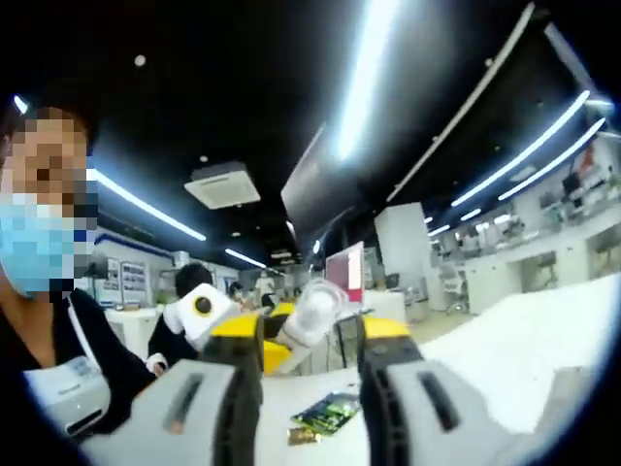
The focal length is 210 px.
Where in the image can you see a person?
(58, 359)

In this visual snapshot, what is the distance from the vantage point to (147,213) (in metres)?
3.171

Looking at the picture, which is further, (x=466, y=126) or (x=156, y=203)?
(x=156, y=203)

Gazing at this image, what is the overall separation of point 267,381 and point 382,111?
270.4 centimetres

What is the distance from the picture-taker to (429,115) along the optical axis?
2.070 m

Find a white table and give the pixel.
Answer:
(543, 340)

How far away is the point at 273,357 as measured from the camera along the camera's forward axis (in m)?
0.132

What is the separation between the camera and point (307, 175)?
0.906m

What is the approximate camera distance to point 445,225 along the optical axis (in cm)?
491.5

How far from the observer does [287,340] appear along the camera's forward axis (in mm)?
133

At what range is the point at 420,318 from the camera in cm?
290.8

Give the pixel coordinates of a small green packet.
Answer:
(330, 413)

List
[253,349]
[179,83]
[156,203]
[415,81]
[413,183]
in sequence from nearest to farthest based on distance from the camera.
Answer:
[253,349] → [179,83] → [415,81] → [156,203] → [413,183]

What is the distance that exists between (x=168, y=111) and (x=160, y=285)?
492.7cm

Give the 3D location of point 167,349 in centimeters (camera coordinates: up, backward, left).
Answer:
(-62.5, -73.0, 74.5)

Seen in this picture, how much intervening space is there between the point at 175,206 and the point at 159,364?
3.309 m

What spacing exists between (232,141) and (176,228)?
10.510 feet

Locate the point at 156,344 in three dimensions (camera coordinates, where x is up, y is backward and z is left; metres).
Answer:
(-0.623, -0.736, 0.832)

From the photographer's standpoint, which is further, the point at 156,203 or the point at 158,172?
the point at 156,203

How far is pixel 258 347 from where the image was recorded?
0.278 feet
